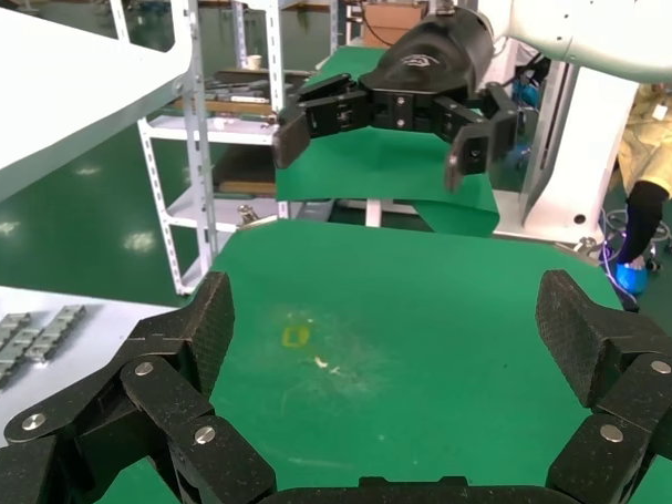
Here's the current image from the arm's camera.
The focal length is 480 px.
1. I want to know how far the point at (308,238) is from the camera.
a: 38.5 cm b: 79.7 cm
b
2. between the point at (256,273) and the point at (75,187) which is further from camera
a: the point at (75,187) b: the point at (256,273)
a
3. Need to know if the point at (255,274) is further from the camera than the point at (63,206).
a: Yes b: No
b
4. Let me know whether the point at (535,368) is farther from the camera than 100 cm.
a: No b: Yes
a
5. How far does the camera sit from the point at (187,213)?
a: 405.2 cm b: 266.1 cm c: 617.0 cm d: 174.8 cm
d
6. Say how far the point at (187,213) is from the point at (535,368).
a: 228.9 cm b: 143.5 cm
b
